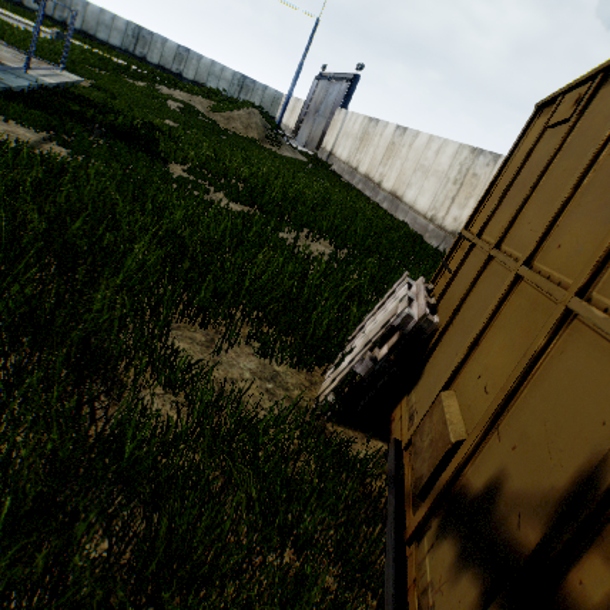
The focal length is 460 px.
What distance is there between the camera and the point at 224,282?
5284 mm

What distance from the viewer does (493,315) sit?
9.51 ft

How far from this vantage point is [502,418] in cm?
217

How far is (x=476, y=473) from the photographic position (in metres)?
2.16

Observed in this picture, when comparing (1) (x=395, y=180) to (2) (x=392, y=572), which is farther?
(1) (x=395, y=180)

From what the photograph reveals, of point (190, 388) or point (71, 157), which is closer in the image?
point (190, 388)

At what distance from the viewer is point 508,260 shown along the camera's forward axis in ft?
10.1

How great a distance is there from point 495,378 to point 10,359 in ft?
10.8

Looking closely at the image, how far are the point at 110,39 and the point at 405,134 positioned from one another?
39.7 metres

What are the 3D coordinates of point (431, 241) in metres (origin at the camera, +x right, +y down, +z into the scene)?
(4.48, -2.26, 15.66)

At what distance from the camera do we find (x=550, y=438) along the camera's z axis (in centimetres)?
173

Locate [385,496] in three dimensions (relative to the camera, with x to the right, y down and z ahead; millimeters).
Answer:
(612, 1412, 3504)

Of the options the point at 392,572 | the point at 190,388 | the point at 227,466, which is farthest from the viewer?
the point at 190,388

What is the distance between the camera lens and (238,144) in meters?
19.1

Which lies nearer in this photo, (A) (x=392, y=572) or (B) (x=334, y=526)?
(A) (x=392, y=572)

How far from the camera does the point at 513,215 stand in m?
3.50

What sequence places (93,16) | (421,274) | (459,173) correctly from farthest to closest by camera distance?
(93,16), (459,173), (421,274)

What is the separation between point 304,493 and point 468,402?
130cm

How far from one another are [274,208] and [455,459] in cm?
905

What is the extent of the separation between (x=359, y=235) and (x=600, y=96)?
7.79m

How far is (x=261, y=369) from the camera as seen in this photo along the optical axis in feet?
15.3

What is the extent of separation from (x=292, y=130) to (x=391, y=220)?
28327 mm

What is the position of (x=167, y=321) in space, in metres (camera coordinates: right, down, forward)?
(-1.24, 0.13, 4.31)
